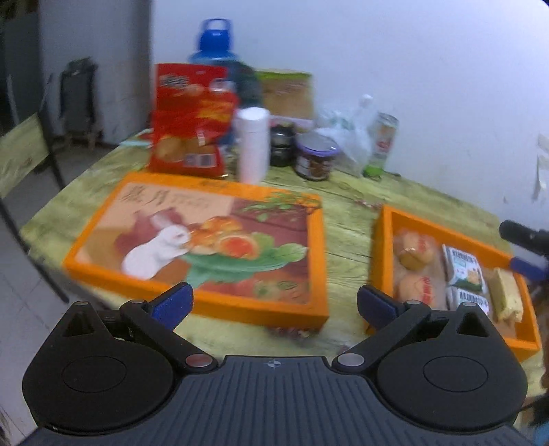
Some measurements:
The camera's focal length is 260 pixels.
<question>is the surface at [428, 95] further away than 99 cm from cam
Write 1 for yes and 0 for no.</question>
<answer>0</answer>
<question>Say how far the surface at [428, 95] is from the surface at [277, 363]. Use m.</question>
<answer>0.667</answer>
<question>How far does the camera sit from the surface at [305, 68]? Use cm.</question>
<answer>54.1</answer>
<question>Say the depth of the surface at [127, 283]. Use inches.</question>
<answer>12.2</answer>
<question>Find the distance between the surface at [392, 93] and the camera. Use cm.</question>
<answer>51.7</answer>
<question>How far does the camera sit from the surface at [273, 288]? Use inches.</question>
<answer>13.5</answer>
